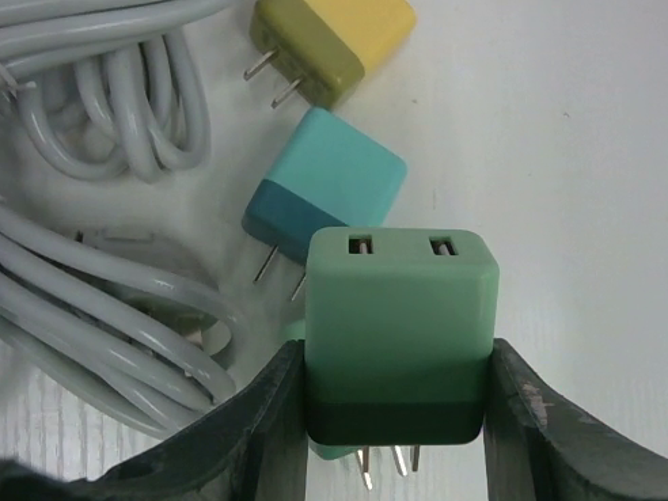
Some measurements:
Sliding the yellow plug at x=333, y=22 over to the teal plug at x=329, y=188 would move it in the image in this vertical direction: down.
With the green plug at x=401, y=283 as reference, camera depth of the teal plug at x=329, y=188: farther.
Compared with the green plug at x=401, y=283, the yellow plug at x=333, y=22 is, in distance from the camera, farther.
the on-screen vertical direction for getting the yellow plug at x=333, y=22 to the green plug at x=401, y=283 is down
